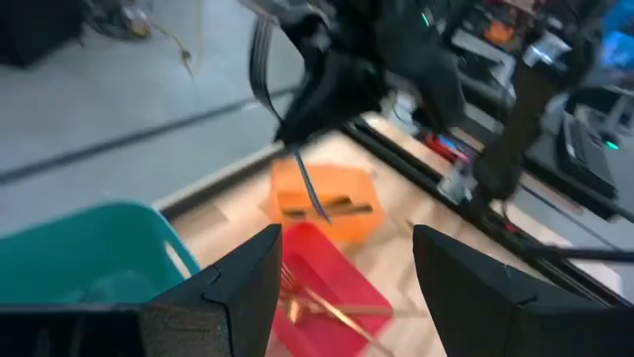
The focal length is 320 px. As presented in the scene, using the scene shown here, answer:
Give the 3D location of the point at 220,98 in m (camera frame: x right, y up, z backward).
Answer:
(-0.692, 0.576, -2.226)

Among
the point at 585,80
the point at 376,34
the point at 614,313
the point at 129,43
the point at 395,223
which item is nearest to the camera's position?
the point at 614,313

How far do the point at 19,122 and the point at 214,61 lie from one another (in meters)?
1.351

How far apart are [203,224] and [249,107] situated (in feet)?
6.159

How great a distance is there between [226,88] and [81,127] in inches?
37.72

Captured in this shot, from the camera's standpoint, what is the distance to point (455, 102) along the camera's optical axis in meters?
0.195

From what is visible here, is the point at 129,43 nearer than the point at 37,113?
No

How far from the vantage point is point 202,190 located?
52.7cm

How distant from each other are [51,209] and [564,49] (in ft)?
5.586

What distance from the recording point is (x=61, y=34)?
6.623 ft

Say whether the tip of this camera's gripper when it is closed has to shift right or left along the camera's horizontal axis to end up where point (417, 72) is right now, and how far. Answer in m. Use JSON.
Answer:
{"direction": "right", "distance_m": 0.044}

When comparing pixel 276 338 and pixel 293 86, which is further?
pixel 293 86

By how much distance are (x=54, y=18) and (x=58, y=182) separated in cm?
121.5

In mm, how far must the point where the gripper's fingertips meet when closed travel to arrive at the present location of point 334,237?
452

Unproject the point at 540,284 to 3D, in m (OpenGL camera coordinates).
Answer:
(0.046, -0.021, -0.066)

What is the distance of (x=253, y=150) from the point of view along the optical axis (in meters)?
1.949

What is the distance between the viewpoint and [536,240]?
2.287 ft

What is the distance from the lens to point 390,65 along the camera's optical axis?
0.190 m

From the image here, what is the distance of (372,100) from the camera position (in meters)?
0.240

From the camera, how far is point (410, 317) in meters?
0.494

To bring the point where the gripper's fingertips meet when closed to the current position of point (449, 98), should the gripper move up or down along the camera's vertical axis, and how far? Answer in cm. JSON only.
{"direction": "up", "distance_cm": 6.8}

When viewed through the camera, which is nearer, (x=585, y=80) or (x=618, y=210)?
(x=585, y=80)

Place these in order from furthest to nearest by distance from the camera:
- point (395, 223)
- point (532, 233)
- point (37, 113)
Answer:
point (37, 113), point (532, 233), point (395, 223)

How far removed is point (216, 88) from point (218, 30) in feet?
3.383

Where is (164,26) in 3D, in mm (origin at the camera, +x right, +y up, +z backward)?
(-1314, 1315, -2696)

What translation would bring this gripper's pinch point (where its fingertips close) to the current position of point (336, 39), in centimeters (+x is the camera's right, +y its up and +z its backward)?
(0.2, 12.7, -13.2)

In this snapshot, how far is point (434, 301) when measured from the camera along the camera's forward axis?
0.090m
